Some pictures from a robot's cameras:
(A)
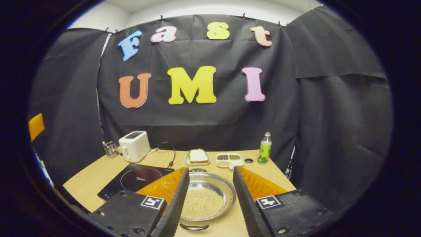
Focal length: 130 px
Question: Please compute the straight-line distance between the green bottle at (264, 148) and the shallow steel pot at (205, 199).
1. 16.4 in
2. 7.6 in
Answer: 1

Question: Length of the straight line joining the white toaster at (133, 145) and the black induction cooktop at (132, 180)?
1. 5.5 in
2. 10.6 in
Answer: 2

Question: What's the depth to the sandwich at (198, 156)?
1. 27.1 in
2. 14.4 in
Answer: 1

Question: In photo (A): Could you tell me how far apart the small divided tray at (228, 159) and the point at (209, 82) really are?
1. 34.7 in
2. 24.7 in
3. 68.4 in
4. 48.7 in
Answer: 2

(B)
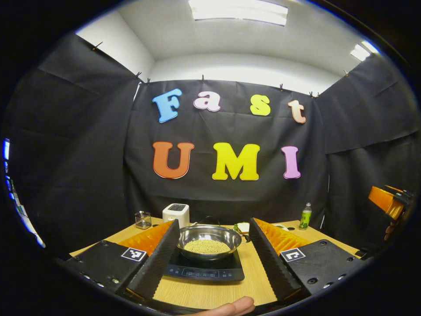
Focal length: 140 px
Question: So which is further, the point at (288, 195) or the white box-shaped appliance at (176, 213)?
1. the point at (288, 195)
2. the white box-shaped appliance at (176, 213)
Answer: 1

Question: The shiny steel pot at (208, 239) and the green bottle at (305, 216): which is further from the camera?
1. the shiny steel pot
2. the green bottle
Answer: 2

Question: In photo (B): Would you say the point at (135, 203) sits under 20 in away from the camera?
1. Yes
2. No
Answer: 2

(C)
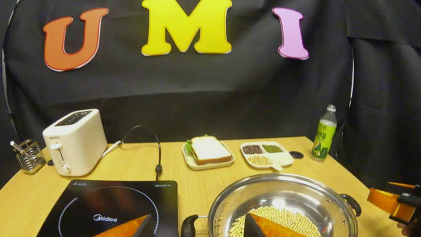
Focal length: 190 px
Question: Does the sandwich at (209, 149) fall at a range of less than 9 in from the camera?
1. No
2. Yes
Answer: 1

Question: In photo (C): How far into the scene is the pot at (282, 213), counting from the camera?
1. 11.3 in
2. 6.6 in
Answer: 1

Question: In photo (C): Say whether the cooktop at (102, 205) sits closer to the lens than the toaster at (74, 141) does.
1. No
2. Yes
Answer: 2

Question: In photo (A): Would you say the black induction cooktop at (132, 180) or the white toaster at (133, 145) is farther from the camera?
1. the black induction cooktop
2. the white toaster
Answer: 2

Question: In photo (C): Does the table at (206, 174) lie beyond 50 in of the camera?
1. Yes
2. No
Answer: 2

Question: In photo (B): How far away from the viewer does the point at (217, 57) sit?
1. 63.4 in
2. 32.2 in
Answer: 1

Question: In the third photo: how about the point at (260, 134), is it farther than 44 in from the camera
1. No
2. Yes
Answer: 1

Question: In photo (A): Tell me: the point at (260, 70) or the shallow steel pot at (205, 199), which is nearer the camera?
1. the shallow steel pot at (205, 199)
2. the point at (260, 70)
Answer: 1

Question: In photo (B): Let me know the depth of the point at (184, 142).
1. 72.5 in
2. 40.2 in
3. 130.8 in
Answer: 2

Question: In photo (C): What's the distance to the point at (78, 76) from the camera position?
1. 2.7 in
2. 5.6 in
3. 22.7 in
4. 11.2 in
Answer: 3

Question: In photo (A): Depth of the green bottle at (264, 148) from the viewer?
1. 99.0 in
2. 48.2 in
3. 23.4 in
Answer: 3

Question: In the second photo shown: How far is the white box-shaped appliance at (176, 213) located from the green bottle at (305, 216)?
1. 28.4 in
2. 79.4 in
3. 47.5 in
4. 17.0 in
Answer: 1

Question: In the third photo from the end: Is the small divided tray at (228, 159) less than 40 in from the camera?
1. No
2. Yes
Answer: 2

